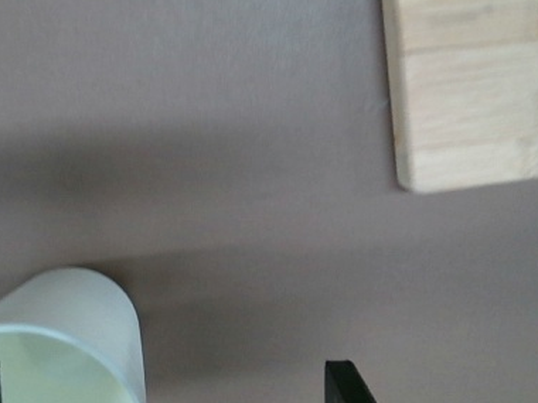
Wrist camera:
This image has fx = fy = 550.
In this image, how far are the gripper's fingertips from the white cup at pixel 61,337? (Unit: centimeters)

3.2

